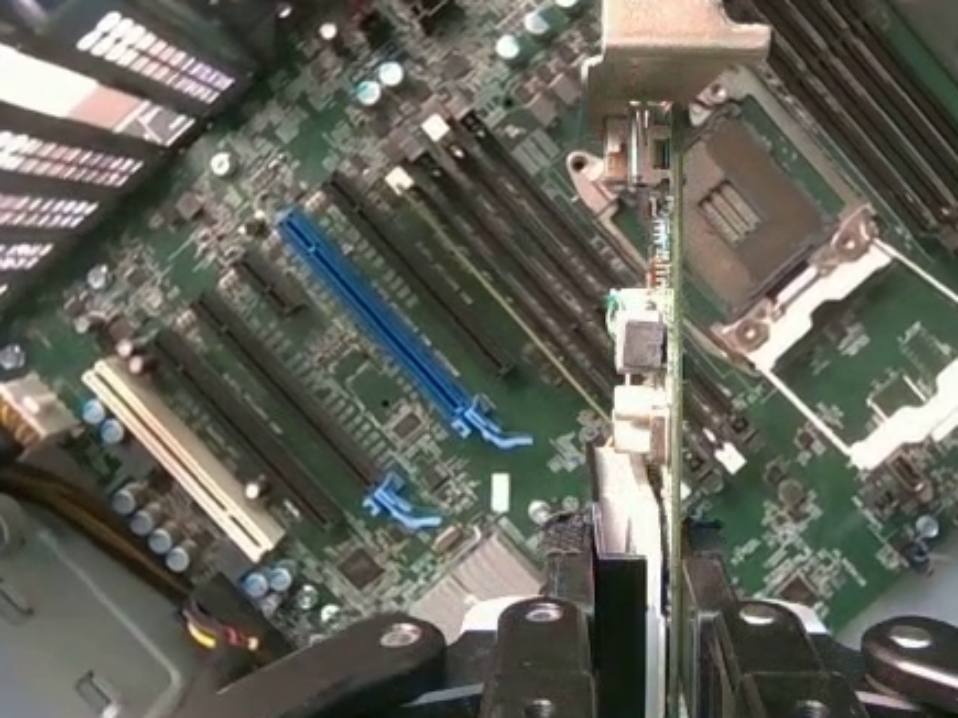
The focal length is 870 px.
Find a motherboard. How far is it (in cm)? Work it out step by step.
Location: (338, 353)
Edges: (274, 617), (886, 5)
Apparent span = √((886 - 274)² + (617 - 5)²) = 865 px
Real span ≈ 30.7 cm
Depth = focal length · real span / apparent span = 870 · 30.7 / 865 = 30.9 cm
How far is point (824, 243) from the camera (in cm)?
30.6
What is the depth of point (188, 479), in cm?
29.2
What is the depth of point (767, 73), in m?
0.30
